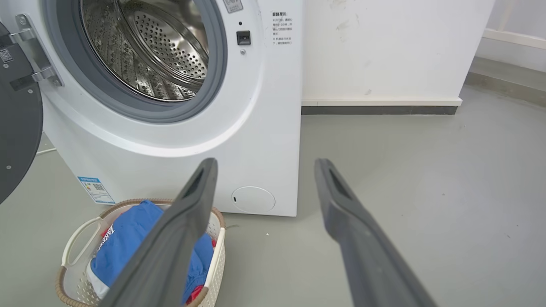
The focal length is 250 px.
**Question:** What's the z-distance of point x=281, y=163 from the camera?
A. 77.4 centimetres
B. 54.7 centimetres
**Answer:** B

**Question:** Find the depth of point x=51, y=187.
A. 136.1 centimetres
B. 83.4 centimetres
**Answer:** B

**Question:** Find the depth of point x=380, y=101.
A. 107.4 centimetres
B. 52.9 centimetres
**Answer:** A

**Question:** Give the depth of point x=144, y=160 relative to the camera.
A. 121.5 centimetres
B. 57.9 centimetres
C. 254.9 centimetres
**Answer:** B

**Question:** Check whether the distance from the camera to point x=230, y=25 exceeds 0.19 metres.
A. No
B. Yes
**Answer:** B

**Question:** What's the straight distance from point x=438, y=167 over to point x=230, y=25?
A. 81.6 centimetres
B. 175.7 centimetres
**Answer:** A

